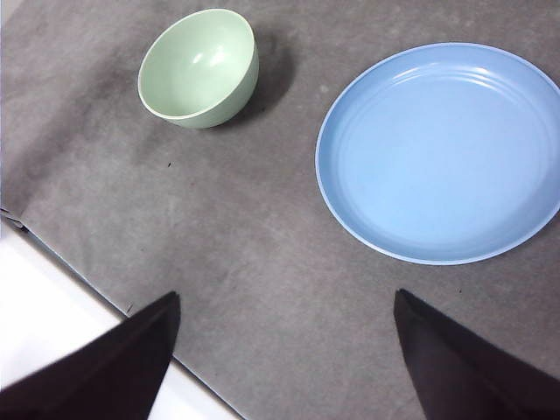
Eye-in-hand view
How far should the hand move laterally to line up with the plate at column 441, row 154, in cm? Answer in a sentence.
The left-right offset of the plate at column 441, row 154 with respect to the end effector is 13.4 cm to the right.
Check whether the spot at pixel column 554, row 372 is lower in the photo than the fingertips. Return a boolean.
True.
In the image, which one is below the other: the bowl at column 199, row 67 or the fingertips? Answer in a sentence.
The fingertips appear below the bowl at column 199, row 67 in the image.
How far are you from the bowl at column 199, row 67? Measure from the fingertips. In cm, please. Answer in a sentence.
Measured at the fingertips, my distance to the bowl at column 199, row 67 is 40.8 cm.
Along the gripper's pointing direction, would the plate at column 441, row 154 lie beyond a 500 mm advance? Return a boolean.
false
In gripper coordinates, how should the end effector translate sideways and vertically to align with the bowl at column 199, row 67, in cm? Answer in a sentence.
In the gripper frame, pointing the fingers straight at the bowl at column 199, row 67 calls for a shift of 10.3 cm to the left and 5.8 cm up.
